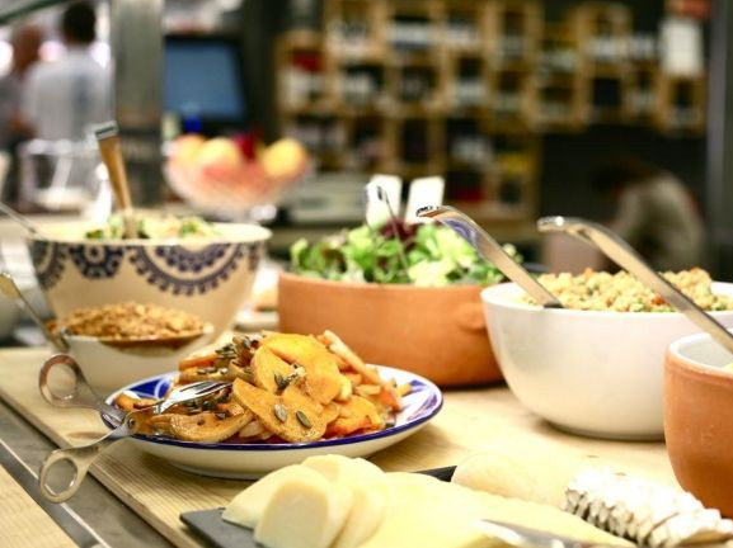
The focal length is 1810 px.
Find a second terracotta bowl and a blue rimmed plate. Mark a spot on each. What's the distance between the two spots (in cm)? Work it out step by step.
Second terracotta bowl: pixel (398, 326), depth ≈ 196.6 cm
Blue rimmed plate: pixel (281, 453), depth ≈ 153.8 cm
Offset in the image plane ≈ 12.7 cm
Depth offset = 196.6 - 153.8 = 42.8 cm
Distance = √(offset in the image plane² + depth offset²) = √(12.7² + 42.8²) = 44.6 cm
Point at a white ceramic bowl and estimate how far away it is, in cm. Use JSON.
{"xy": [601, 357], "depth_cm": 169.1}
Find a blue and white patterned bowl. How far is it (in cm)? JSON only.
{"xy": [150, 270], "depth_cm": 202.0}
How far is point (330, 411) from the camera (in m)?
1.61
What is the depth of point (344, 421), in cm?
160.7
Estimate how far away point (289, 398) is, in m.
1.59
